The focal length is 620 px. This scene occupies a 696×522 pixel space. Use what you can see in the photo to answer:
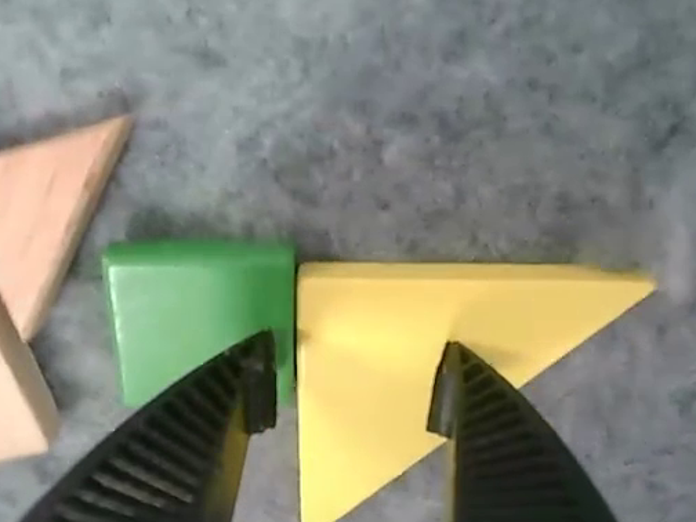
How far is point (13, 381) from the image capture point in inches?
4.82

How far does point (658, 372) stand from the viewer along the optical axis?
135 mm

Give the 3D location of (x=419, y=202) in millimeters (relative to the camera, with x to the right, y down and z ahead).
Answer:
(13, -11, 118)

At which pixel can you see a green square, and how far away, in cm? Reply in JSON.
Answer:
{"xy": [191, 311], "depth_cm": 11.7}

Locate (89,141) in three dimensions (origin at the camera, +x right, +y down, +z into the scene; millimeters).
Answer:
(-43, -20, 103)

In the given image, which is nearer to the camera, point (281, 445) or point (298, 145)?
point (298, 145)

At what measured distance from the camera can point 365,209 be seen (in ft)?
0.390

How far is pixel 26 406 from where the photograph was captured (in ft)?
0.412

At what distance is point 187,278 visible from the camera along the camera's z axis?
4.48 inches

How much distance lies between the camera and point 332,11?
103mm

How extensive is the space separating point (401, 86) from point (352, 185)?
2.0 centimetres

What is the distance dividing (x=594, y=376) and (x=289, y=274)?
70 mm

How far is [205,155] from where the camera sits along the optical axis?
114 millimetres

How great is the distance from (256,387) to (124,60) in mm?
61

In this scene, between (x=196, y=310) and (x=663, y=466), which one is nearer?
(x=196, y=310)

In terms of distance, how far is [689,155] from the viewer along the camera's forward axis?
0.374 feet

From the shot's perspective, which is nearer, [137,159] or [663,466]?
[137,159]

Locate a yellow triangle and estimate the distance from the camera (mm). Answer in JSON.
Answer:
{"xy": [424, 329], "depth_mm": 123}

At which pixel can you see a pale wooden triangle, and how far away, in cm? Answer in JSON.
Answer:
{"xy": [25, 206], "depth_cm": 10.7}

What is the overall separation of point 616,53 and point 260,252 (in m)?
0.070
